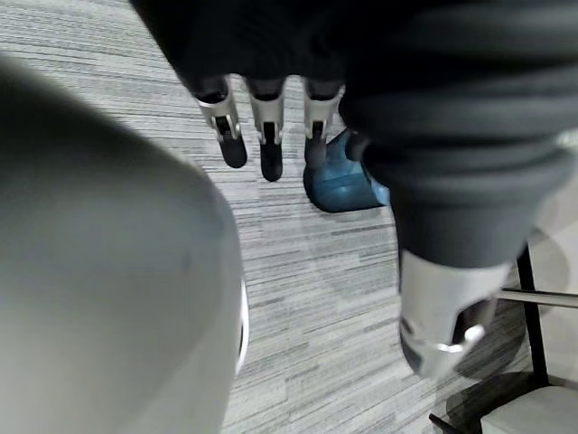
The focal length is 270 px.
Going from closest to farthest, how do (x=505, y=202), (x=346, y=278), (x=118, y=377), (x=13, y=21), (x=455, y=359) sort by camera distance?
1. (x=505, y=202)
2. (x=455, y=359)
3. (x=118, y=377)
4. (x=13, y=21)
5. (x=346, y=278)

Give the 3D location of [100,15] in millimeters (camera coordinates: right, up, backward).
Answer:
(-381, 401, -519)

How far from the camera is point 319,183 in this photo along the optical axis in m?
0.651

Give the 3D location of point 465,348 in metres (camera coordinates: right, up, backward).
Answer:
(0.046, -0.034, -0.075)

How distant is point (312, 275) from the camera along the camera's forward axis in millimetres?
697

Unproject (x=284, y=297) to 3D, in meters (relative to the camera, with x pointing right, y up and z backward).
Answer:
(-0.033, -0.177, -0.652)

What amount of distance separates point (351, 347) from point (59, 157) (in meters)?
0.765

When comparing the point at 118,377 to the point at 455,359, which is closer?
the point at 455,359

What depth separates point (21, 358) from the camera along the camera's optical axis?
8.0cm

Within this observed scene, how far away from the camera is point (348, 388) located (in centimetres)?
71.9

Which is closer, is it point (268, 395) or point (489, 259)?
point (489, 259)

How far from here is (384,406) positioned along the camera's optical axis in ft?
2.518

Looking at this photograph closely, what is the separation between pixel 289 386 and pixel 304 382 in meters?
0.042

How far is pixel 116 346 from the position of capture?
106mm

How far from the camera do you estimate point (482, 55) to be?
4.0 cm

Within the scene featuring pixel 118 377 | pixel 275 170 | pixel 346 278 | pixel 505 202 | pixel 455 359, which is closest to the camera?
pixel 505 202

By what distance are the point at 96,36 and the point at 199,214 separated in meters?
0.589

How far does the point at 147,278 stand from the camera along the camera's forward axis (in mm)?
120

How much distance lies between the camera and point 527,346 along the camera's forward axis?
1.126 meters

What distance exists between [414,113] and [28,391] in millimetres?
129

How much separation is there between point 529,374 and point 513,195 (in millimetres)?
1556

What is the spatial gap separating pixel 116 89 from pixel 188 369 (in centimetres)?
58.3

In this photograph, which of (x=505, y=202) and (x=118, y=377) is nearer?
(x=505, y=202)
